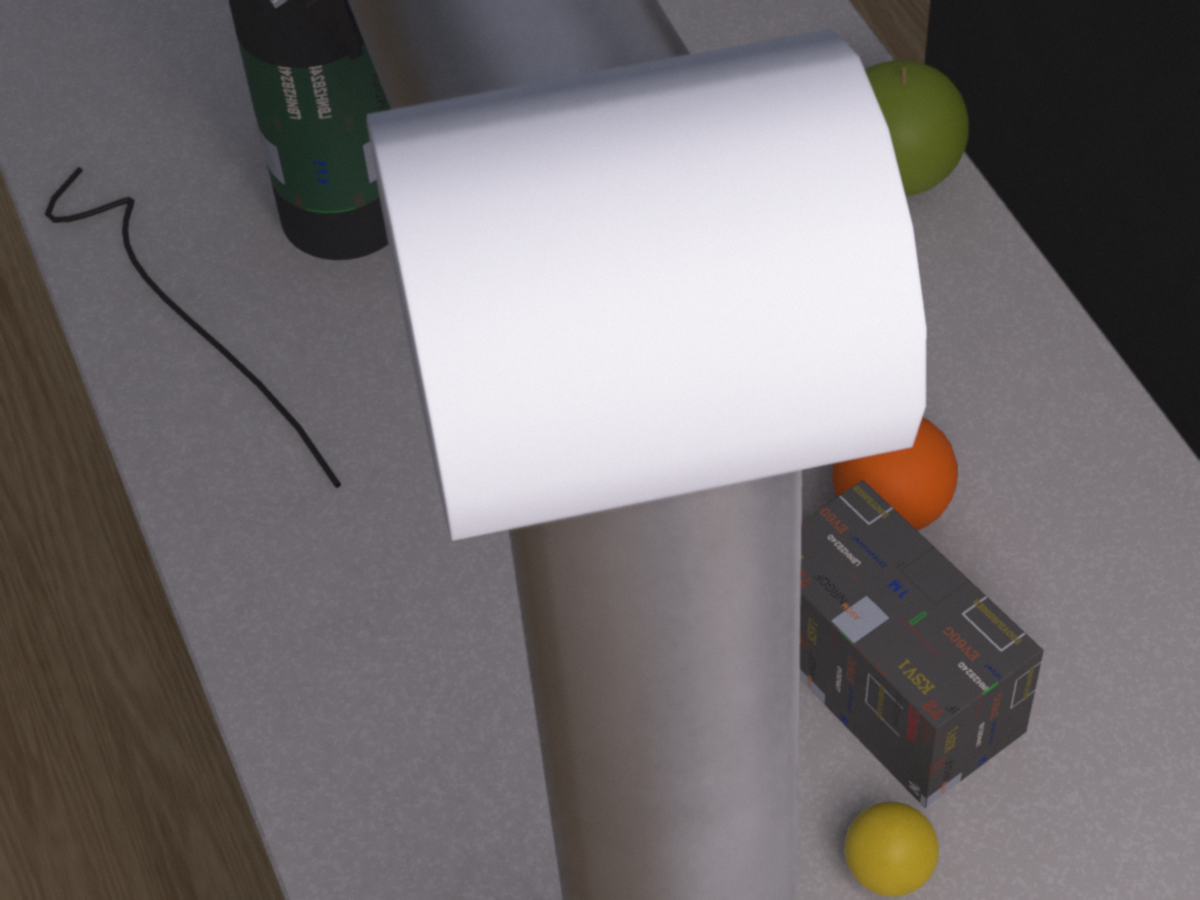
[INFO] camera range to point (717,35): 1387 millimeters.
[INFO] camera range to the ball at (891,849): 1011 millimeters.
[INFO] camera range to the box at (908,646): 1032 millimeters.
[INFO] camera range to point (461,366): 425 millimeters.
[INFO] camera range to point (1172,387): 1739 millimeters.
